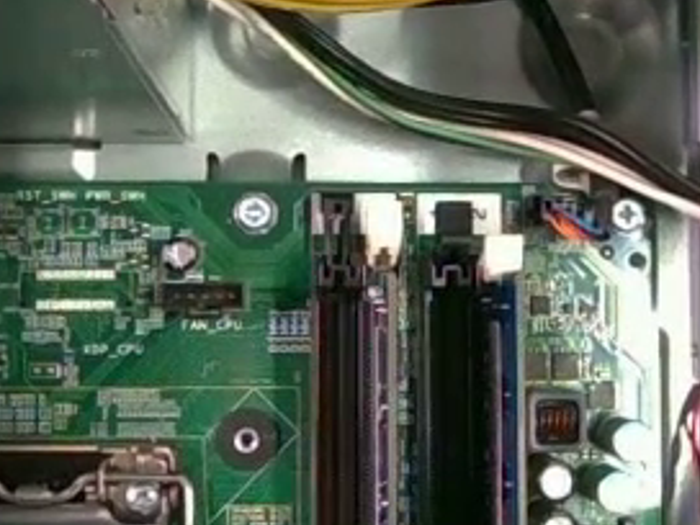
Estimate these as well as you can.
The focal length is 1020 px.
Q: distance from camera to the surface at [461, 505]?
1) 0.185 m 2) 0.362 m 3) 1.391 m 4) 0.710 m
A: 1) 0.185 m
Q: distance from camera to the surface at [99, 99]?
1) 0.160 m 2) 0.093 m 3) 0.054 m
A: 1) 0.160 m
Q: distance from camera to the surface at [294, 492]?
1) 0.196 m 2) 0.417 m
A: 1) 0.196 m
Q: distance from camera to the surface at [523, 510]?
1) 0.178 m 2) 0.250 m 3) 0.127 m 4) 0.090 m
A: 1) 0.178 m
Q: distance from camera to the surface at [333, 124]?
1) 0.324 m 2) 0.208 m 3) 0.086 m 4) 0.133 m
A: 2) 0.208 m
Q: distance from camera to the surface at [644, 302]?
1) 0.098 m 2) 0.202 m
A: 2) 0.202 m
